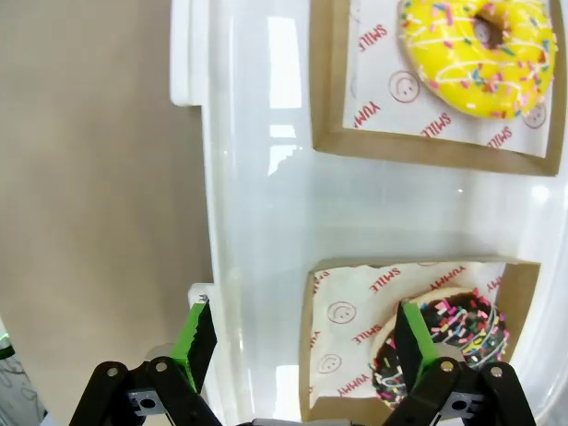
depth of the spot at pixel (303, 222)
In cm, please. Answer: 18.9
Need depth of the spot at pixel (61, 304) from the camera. In cm, please. Answer: 22.8
Which of these two is further from the camera: the spot at pixel (88, 230), the spot at pixel (396, 375)? Answer: spot at pixel (88, 230)
Pick the nearer of the spot at pixel (493, 23) and the spot at pixel (73, 161). Answer: spot at pixel (493, 23)
Estimate how far from the lens the spot at pixel (205, 49) is. In cm, please. Answer: 15.0
